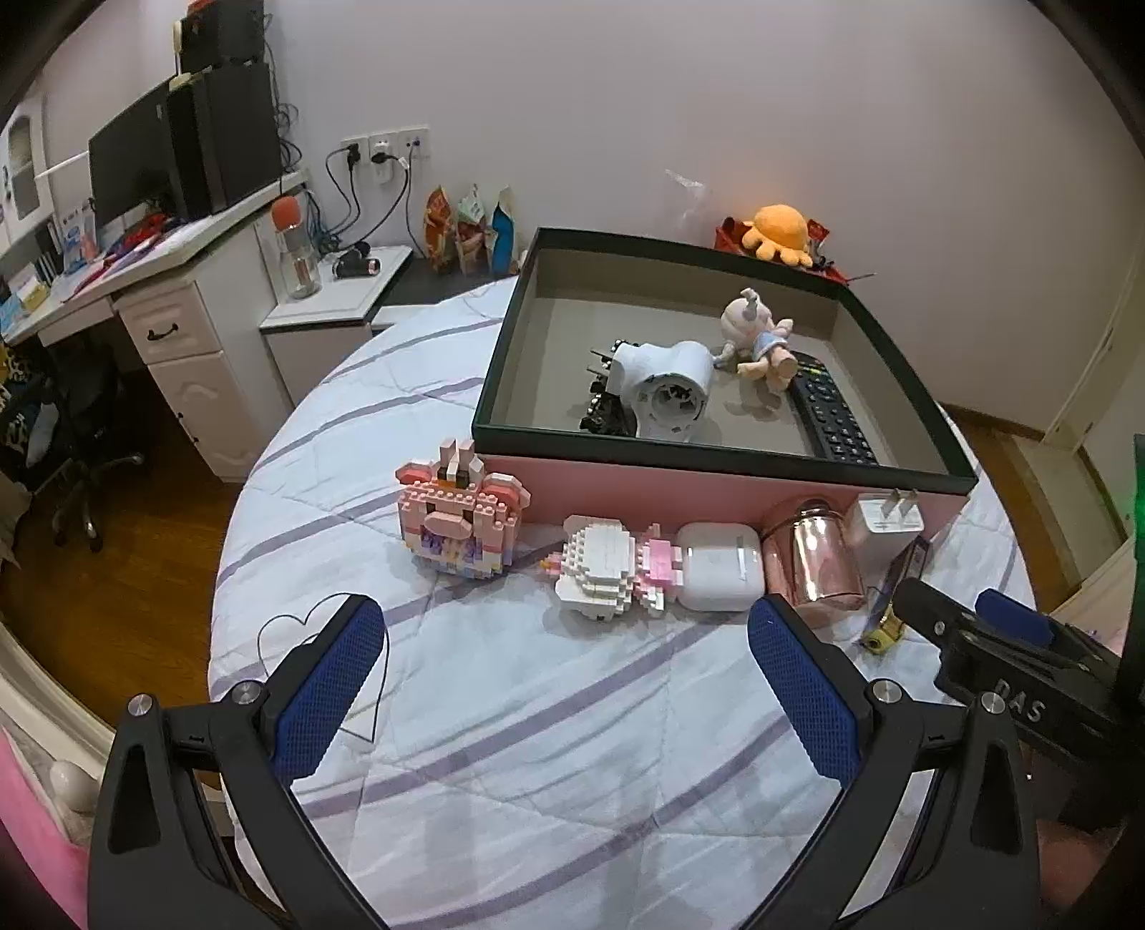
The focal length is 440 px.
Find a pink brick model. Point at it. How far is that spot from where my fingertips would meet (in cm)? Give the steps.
Where the fingertips would meet: pixel (561, 586), depth ≈ 13.1 cm
Pink brick model: pixel (459, 514), depth ≈ 16.9 cm
Ahead = object depth - fingertip depth = 16.9 - 13.1 = 3.8 cm
Right of the fingertips ≈ -4.0 cm
Down from the fingertips ≈ -1.8 cm
Total distance = √(ahead² + right² + down²) = √(3.8² + (-4.0)² + (-1.8)²) = 5.8 cm
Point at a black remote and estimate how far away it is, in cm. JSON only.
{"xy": [836, 437], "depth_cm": 23.4}
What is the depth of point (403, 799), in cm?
12.5
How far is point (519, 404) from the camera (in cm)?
26.0
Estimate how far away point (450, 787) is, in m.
0.130
